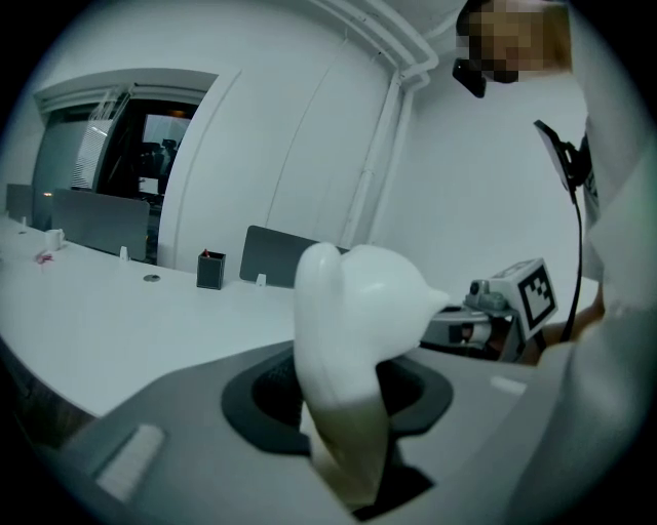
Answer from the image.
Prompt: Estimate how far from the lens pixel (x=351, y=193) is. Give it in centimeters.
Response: It's about 94.9 centimeters away.

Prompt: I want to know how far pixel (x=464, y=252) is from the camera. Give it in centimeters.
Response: About 66.7 centimeters.

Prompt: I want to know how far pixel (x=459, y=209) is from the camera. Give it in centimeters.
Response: The camera is 69.8 centimeters from pixel (x=459, y=209).

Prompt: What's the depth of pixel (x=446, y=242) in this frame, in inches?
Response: Approximately 29.5 inches.

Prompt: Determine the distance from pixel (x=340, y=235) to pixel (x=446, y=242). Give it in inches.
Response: Around 25.3 inches.

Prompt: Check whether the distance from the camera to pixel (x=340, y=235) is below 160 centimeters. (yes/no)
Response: yes

